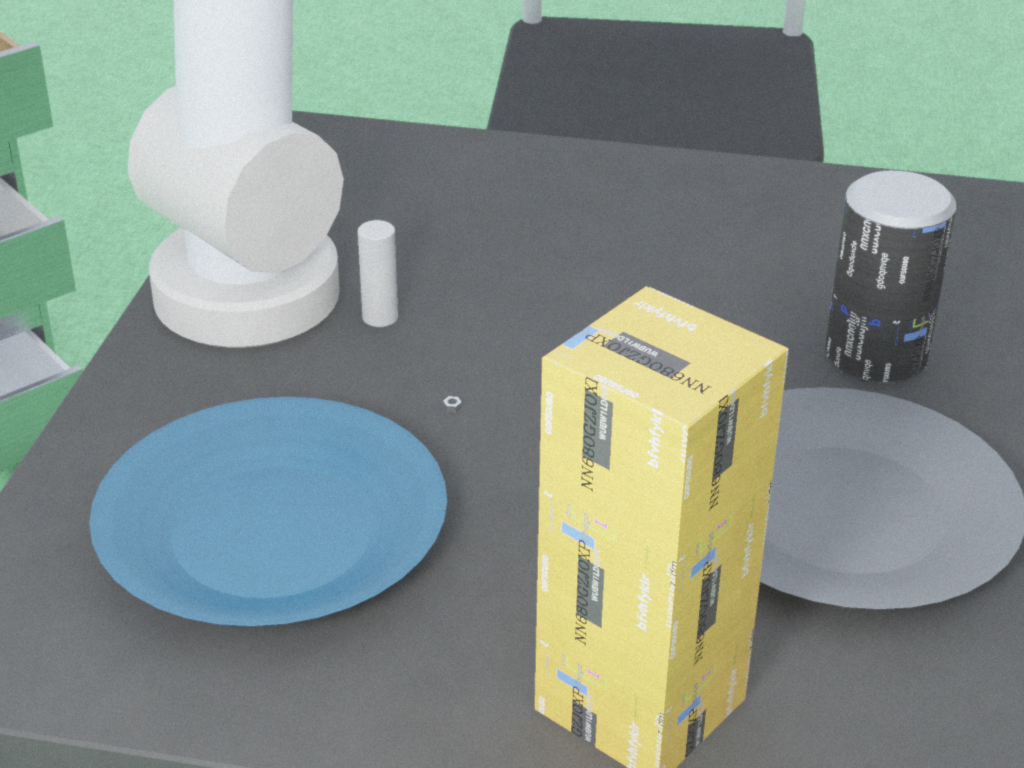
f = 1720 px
Distance of the plate @ (268, 511) from the lens? ~98.4 cm
Determine the length of the can @ (889, 276). ~13.3 cm
How far does the plate @ (268, 511) sit from the box @ (652, 524)? ~31.4 cm
Looking at the picture, what's the actual width of the can @ (889, 276)? ~6.5 cm
Of the box @ (652, 524) and the can @ (889, 276), which one is farther from the camera? The can
